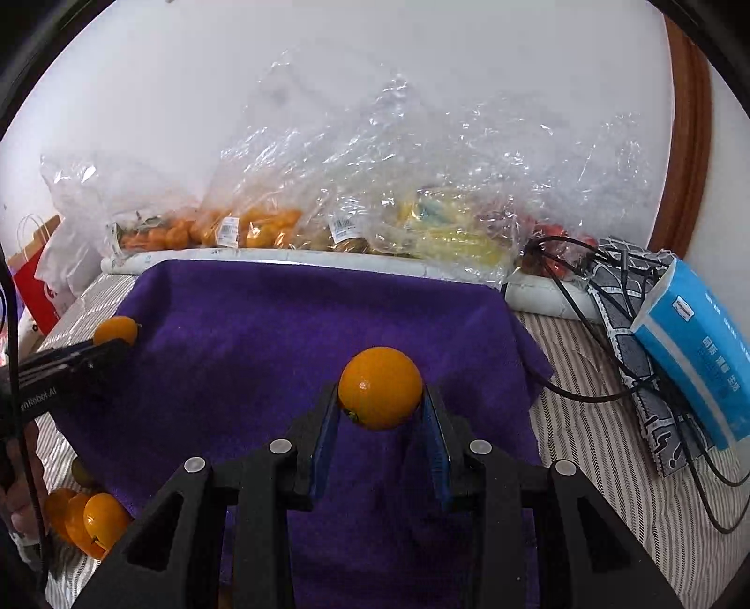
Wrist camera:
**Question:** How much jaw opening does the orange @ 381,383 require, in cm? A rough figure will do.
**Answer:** approximately 3 centimetres

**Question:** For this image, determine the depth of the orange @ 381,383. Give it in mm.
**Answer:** approximately 103 millimetres

